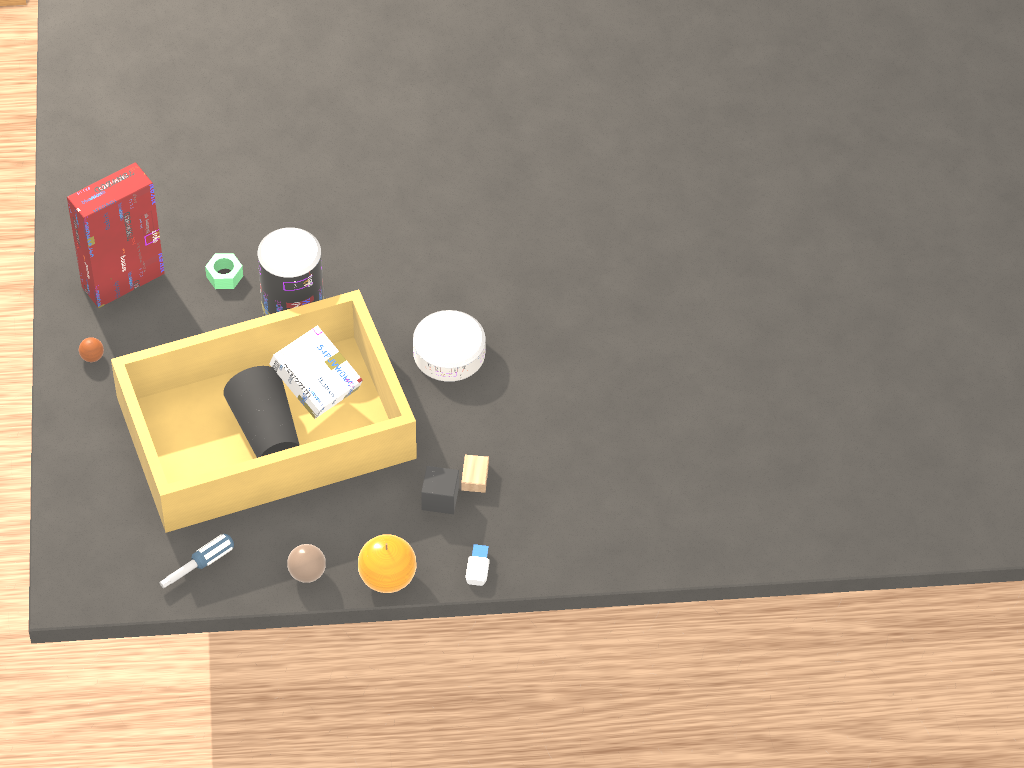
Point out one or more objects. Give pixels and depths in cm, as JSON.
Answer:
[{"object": "can", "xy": [449, 345], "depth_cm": 337.9}, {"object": "ball", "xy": [91, 349], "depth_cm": 337.7}]

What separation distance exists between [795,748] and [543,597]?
0.817m

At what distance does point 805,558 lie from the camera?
128.20 inches

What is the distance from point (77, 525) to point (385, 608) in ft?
1.201

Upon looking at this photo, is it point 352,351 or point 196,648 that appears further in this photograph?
point 196,648

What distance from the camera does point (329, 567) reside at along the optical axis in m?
3.238

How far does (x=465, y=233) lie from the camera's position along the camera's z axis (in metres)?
3.523

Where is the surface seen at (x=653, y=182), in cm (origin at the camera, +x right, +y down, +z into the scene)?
(17.5, -25.0, 357.6)

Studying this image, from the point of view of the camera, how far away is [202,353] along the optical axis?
3342 mm

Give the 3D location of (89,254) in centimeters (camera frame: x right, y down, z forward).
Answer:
(-49.2, -15.1, 336.2)

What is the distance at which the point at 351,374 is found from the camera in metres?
3.319

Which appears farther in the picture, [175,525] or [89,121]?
[89,121]

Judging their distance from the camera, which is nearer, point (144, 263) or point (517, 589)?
point (517, 589)

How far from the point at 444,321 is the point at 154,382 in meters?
0.346

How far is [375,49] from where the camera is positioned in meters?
3.698

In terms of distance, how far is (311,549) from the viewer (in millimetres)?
3203

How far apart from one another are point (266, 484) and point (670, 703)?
0.910 meters

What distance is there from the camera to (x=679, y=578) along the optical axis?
323.8 cm
